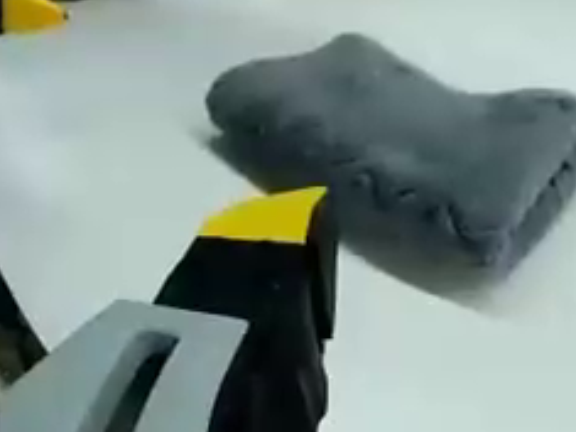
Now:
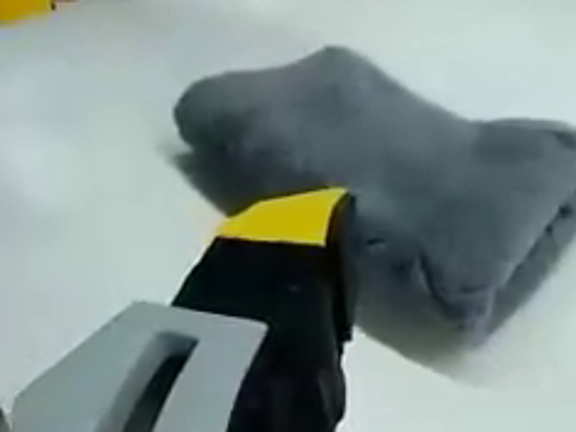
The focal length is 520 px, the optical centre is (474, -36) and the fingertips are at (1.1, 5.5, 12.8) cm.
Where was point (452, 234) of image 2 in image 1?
[469, 185]
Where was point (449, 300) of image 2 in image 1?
[472, 237]
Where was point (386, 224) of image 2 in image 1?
[413, 178]
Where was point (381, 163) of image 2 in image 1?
[401, 132]
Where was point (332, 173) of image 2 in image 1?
[358, 144]
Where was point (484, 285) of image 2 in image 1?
[500, 225]
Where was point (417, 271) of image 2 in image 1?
[444, 214]
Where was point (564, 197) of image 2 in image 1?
[565, 154]
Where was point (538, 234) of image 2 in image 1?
[543, 185]
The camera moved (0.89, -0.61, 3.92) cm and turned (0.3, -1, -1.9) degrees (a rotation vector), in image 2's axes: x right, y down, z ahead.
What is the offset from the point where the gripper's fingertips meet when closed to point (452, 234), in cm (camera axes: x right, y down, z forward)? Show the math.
Same point in image 1: (469, 185)
Lens distortion: too large to triangulate
Estimated depth ≈ 21.2 cm
Right of the camera ≈ -1.0 cm
Down from the camera ≈ 12.1 cm
Offset = (right, down, depth) - fingertips = (-1.0, 12.1, 21.2) - (1.1, 5.5, 12.8) = (-2.1, 6.6, 8.4) cm
Between the fingers? no
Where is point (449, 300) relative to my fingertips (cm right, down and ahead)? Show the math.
Same point in image 1: (472, 237)
Lens distortion: too large to triangulate
Estimated depth ≈ 18.0 cm
Right of the camera ≈ -1.0 cm
Down from the camera ≈ 13.7 cm
Offset = (right, down, depth) - fingertips = (-1.0, 13.7, 18.0) - (1.1, 5.5, 12.8) = (-2.1, 8.2, 5.2) cm
Between the fingers? no
